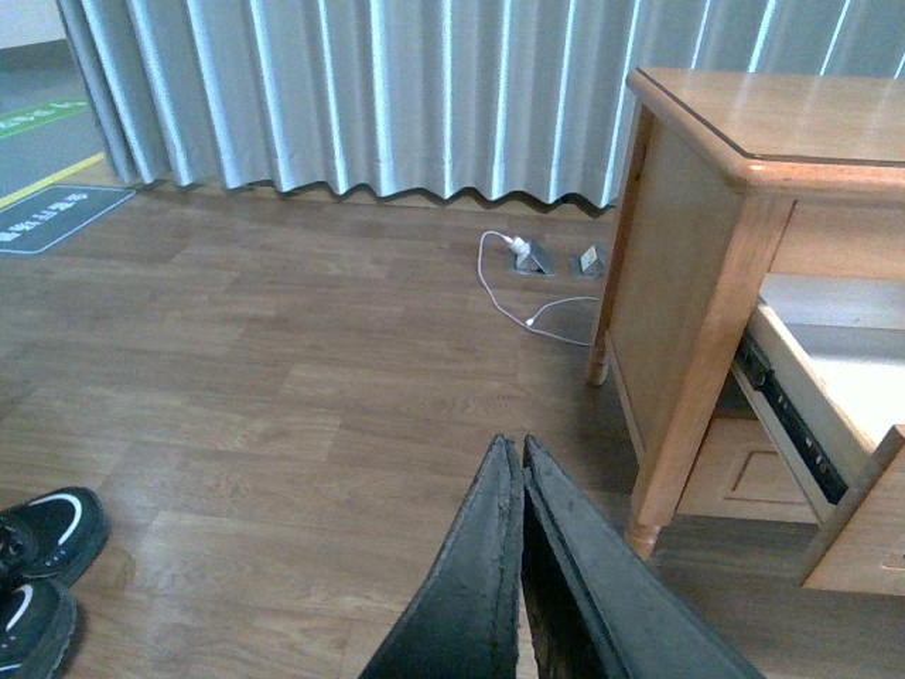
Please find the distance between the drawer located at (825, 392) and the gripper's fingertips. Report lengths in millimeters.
383 mm
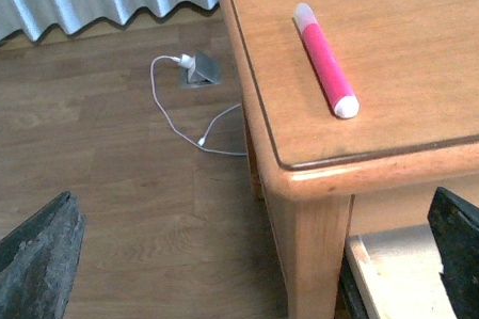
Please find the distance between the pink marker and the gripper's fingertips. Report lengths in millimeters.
193 mm
